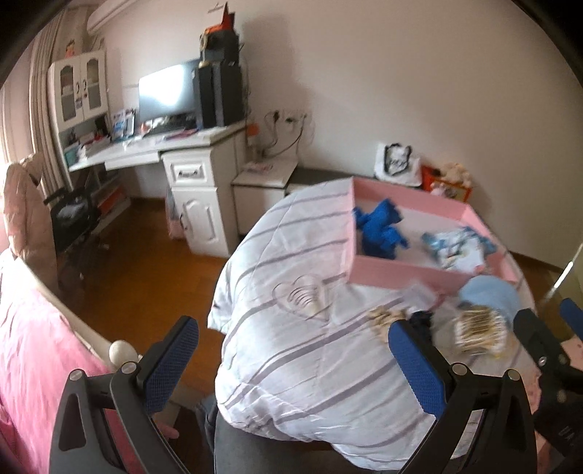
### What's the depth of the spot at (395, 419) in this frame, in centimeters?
approx. 17.4 centimeters

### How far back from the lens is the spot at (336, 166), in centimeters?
approx. 147.7 centimeters

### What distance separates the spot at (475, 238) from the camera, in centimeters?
approx. 27.6 centimeters

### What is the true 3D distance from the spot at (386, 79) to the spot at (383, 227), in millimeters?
approx. 1336 millimeters

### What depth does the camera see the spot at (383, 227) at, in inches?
approx. 12.7 inches

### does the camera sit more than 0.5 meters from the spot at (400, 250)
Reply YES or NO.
NO

